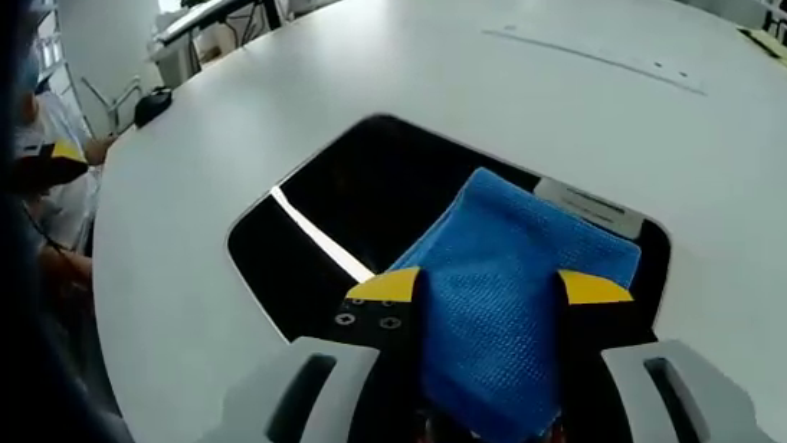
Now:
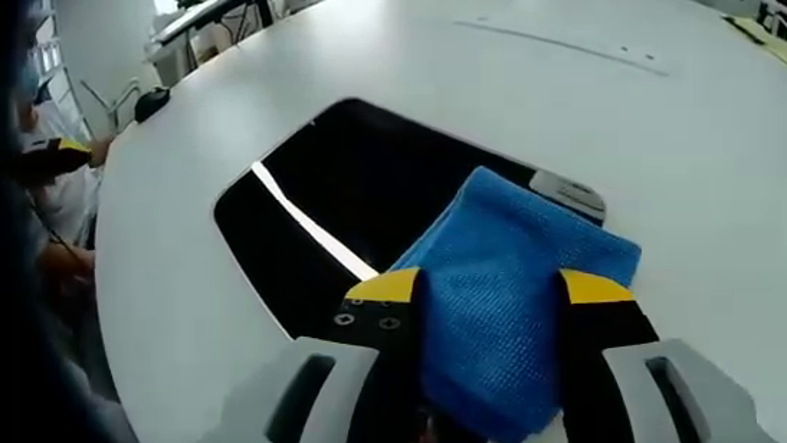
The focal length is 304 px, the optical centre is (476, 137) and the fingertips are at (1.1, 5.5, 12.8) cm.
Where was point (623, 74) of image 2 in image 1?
[640, 85]
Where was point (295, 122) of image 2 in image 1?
[302, 129]
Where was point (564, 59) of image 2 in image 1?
[579, 69]
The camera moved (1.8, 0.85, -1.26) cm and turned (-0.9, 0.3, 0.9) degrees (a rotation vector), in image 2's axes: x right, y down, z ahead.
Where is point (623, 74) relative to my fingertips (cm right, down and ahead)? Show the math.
Match in image 1: (640, 85)
Lens distortion: too large to triangulate
Depth by eye ≈ 28.4 cm
Right of the camera ≈ 15.3 cm
Down from the camera ≈ -6.6 cm
From the fingertips = (right, down, depth) - fingertips = (15.3, -6.6, 28.4) - (1.1, 5.5, 12.8) = (14.2, -12.1, 15.6) cm
Would the fingertips close on that exact spot? no
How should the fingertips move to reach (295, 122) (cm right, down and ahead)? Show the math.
Match in image 1: (302, 129)
Lens distortion: too large to triangulate
Depth by eye ≈ 24.2 cm
Right of the camera ≈ -16.5 cm
Down from the camera ≈ -1.4 cm
From the fingertips = (right, down, depth) - fingertips = (-16.5, -1.4, 24.2) - (1.1, 5.5, 12.8) = (-17.6, -6.9, 11.4) cm
Would the fingertips close on that exact spot? no
